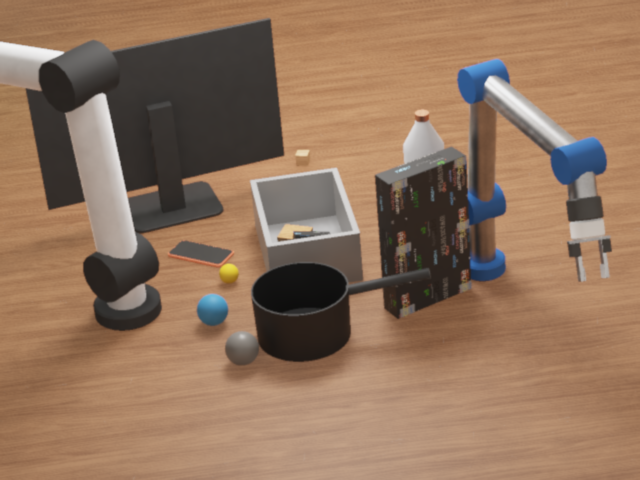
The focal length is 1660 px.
Camera distance of the phone at pixel x=201, y=253?
1: 7.73 metres 2: 3.73 metres
2: 3.73 metres
How far is it from the spot at pixel x=394, y=294 over to the spot at pixel x=177, y=55?
1: 0.49 metres 2: 0.31 metres 3: 0.20 metres 4: 0.78 metres
4: 0.78 metres
what is distance between the monitor at pixel x=175, y=122 and the ball at pixel x=228, y=273
1: 0.24 metres 2: 0.14 metres 3: 0.08 metres 4: 0.43 metres
4: 0.43 metres
Could you estimate how far the ball at pixel x=228, y=273 is from the camera?
1: 3.60 metres 2: 6.12 metres
1: 3.60 metres
